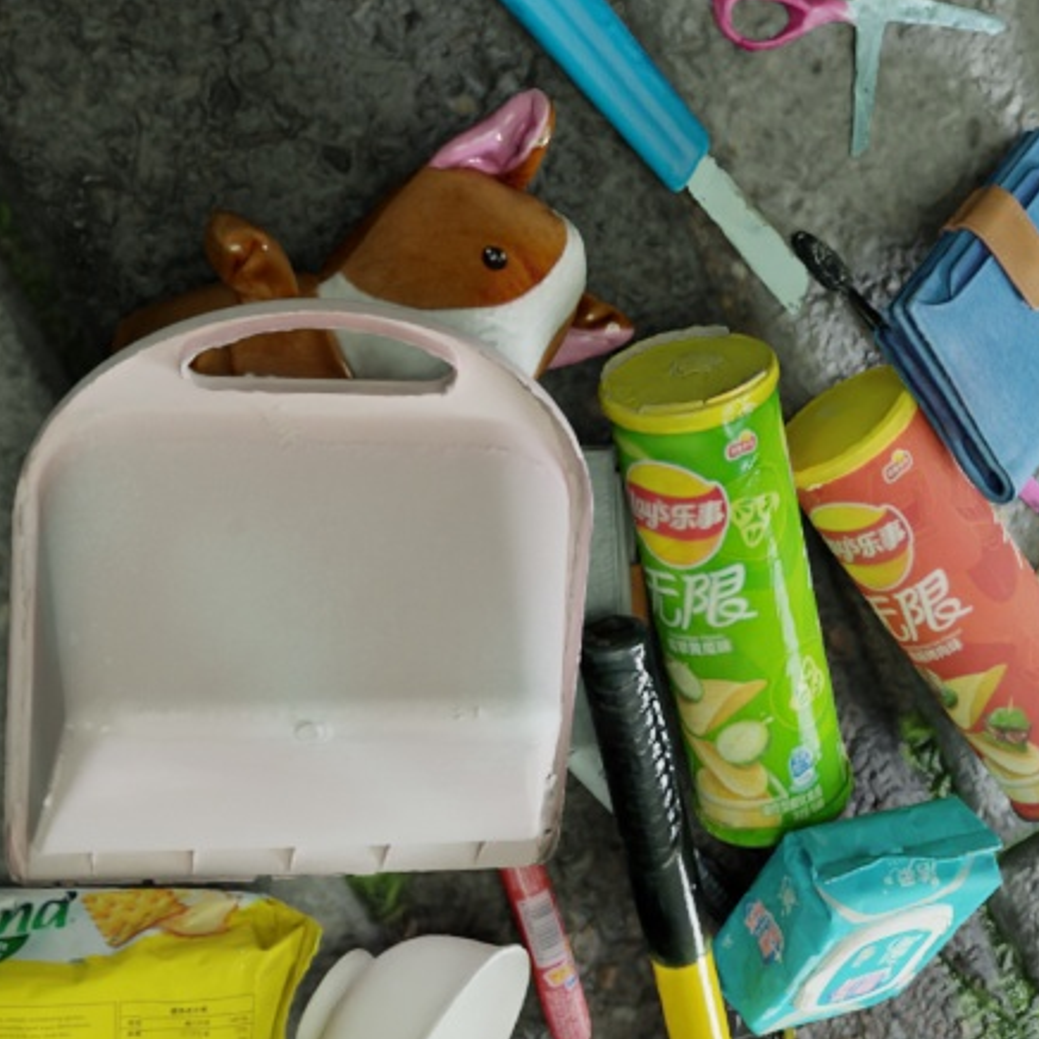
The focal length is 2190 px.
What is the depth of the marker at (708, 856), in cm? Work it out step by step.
Edges: (575, 743), (732, 908)
Real span across the line of sight ≈ 10.1 cm
Span in pixels = √((732 − 575)² + (908 − 743)²) = 228 px
Distance = focal length × real span / span in pixels = 2190 × 10.1 / 228 = 97.0 cm
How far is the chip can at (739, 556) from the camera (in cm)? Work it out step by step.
Edges: (677, 330), (788, 832)
Real span across the line of sight ≈ 21.3 cm
Span in pixels = √((788 − 677)² + (832 − 330)²) = 514 px
Distance = focal length × real span / span in pixels = 2190 × 21.3 / 514 = 90.8 cm
